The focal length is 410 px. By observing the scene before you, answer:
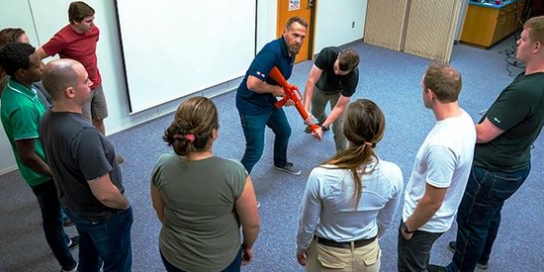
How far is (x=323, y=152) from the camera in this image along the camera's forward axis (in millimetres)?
3748

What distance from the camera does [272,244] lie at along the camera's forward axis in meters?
2.65

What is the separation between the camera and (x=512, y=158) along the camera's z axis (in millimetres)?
1929

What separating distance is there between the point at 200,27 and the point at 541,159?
136 inches

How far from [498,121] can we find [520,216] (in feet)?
5.05

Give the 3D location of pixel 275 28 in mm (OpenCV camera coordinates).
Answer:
(44, -1355, 5143)

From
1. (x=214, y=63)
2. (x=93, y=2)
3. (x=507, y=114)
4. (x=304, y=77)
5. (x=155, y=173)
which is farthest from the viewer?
(x=304, y=77)

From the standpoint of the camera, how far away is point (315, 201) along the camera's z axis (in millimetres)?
1507

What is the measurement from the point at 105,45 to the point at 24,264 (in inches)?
73.1

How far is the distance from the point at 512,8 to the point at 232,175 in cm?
722

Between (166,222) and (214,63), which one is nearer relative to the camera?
(166,222)

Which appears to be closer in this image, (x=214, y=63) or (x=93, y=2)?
(x=93, y=2)

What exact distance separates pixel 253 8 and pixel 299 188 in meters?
2.34

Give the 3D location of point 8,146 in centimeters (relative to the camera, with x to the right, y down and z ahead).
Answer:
(-205, 8, 320)

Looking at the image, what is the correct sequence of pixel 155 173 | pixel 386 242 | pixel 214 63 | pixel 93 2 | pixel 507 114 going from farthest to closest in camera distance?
pixel 214 63 → pixel 93 2 → pixel 386 242 → pixel 507 114 → pixel 155 173

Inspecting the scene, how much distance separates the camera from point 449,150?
155 cm

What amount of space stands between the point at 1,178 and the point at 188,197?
2.55 m

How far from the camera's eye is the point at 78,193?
1649 mm

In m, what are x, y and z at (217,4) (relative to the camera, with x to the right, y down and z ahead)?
(-0.56, -1.34, 4.19)

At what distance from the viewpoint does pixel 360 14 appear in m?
6.56

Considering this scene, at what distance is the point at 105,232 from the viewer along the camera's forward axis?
1.76 meters

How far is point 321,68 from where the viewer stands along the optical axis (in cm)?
308

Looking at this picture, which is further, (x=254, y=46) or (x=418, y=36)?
(x=418, y=36)
